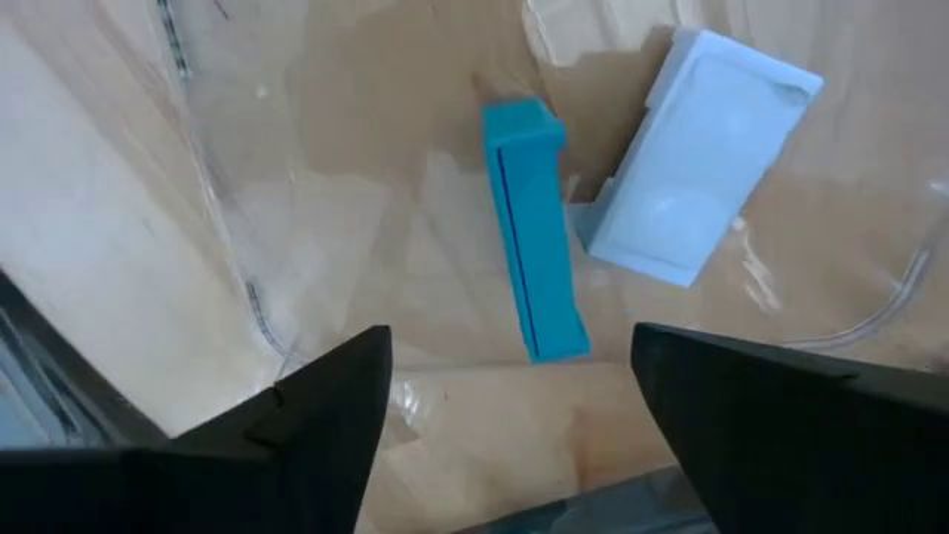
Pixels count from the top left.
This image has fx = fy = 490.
Which of the image's two halves, left or right, should you print if you want the pale-blue block at (697, 156) out of the print?
(a) right
(b) left
-> (b) left
If the teal block at (530, 236) were exchanged with the pale-blue block at (697, 156), would the teal block at (530, 236) have to travel rightward in the camera's view?
(a) no
(b) yes
-> (b) yes
